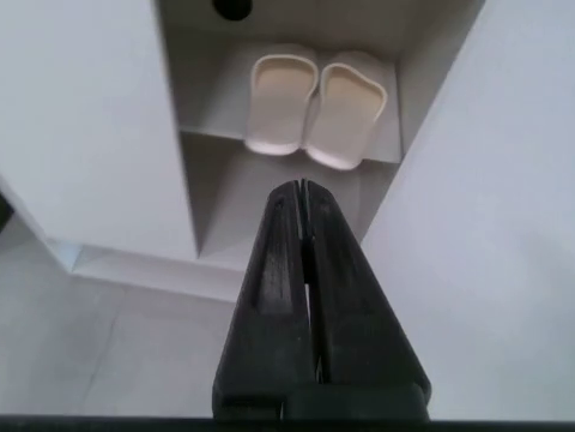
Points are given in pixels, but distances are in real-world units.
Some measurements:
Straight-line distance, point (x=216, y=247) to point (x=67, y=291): 319 mm.
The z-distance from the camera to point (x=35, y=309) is 700 mm.
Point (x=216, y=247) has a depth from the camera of 653 mm.
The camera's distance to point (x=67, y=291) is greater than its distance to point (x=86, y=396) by 99 mm.
